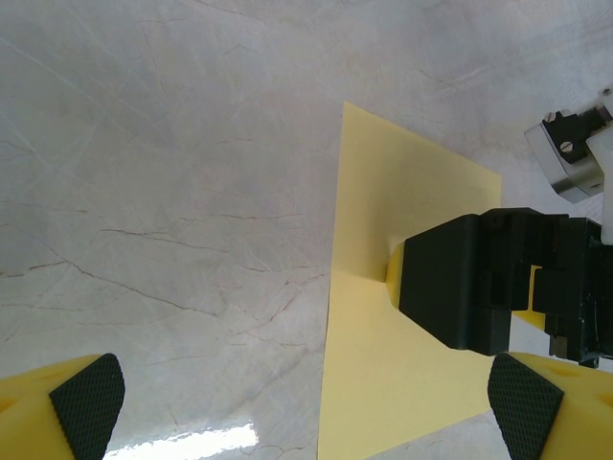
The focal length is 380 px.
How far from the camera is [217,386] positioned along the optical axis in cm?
15.6

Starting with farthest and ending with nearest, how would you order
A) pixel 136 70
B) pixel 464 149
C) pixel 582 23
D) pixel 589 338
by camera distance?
1. pixel 582 23
2. pixel 464 149
3. pixel 589 338
4. pixel 136 70

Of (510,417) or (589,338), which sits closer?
(510,417)

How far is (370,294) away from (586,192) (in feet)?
0.415

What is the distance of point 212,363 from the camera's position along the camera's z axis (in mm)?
154

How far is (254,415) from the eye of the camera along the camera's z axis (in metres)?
0.166

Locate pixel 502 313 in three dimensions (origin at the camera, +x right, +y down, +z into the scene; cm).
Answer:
(8.8, 3.6, 16.3)

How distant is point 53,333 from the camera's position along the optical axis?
0.394 feet

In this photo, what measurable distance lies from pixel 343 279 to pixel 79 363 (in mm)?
140

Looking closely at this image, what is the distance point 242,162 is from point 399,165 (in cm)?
11.3

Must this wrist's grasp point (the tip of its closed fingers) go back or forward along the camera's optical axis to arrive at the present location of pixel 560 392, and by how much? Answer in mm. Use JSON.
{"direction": "back", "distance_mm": 25}

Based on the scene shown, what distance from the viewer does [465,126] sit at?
289mm

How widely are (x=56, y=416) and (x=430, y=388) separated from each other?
23.8 centimetres

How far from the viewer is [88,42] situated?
128 mm

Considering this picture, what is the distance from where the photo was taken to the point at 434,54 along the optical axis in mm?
264

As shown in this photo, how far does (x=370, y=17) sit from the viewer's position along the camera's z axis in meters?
0.221

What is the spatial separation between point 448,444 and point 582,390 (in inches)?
9.40

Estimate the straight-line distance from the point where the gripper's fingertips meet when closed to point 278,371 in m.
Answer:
0.088

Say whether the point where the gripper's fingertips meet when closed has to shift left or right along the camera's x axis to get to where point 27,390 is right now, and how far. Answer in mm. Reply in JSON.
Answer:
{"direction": "left", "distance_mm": 53}

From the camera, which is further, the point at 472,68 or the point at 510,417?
the point at 472,68

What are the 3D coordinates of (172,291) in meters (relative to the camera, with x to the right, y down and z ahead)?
(-0.049, 0.023, 0.145)

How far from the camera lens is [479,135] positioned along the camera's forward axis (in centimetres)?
30.4

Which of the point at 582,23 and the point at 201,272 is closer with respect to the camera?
the point at 201,272

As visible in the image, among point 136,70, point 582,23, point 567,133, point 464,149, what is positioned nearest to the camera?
point 136,70

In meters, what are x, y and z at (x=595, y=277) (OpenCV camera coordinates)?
(0.130, 0.020, 0.164)

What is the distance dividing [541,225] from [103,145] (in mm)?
180

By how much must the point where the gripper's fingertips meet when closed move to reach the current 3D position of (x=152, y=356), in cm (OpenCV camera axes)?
(-5.6, 1.1, 4.7)
